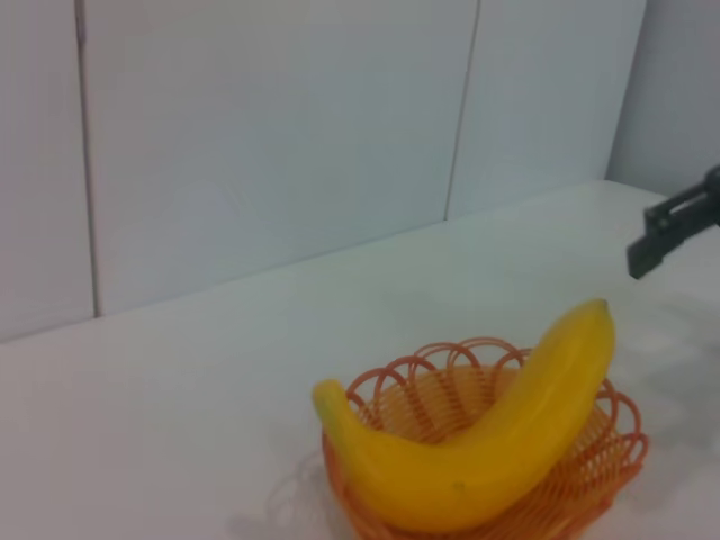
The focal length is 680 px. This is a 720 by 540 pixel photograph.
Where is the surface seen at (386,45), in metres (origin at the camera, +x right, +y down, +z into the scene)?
(0.029, -0.191, 0.577)

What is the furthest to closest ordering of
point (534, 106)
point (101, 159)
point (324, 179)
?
point (534, 106), point (324, 179), point (101, 159)

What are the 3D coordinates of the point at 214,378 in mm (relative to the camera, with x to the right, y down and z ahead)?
(-87, 66, 432)

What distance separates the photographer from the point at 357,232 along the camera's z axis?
0.65 metres

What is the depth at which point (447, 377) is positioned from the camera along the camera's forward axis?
38.2 centimetres

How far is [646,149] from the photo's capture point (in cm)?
93.9

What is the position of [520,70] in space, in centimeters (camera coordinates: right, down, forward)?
(17.7, -21.5, 72.8)

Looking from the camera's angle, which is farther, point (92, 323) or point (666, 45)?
point (666, 45)

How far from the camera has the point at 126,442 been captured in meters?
0.37

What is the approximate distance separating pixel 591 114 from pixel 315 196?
1.509 ft

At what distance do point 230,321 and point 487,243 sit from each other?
306 millimetres

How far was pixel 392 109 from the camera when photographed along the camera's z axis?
24.11 inches

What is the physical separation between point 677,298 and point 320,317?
12.66 inches

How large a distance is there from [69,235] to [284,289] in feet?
0.56

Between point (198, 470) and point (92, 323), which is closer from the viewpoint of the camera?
point (198, 470)

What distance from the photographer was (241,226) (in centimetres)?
54.4

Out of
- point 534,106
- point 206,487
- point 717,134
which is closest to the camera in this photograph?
point 206,487

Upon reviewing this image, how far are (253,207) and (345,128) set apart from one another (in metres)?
0.11

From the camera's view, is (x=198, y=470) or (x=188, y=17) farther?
(x=188, y=17)

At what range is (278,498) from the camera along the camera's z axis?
1.113 feet

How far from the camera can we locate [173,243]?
0.51 metres

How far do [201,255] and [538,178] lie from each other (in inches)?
18.89

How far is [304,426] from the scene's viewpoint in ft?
1.29
